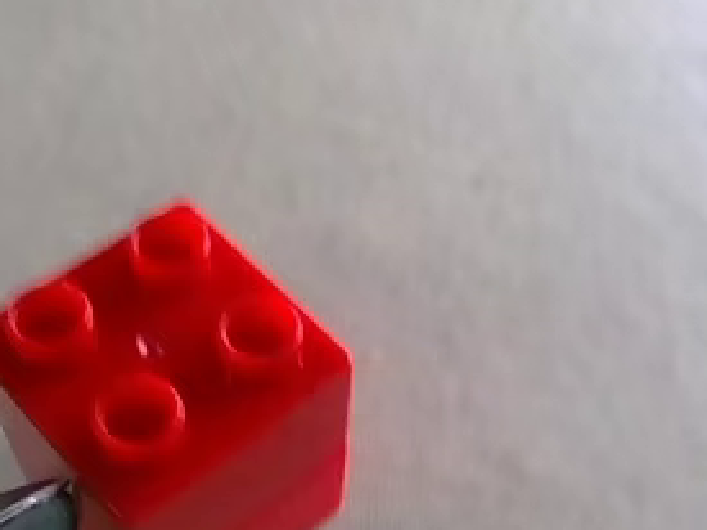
| estimated depth of the spot at pixel [353, 250] | 6.7 inches |
| estimated depth of the red cube at [168, 407] | 4.0 inches |
| farther target (the spot at pixel [368, 508], the spot at pixel [474, 268]) | The spot at pixel [474, 268] |
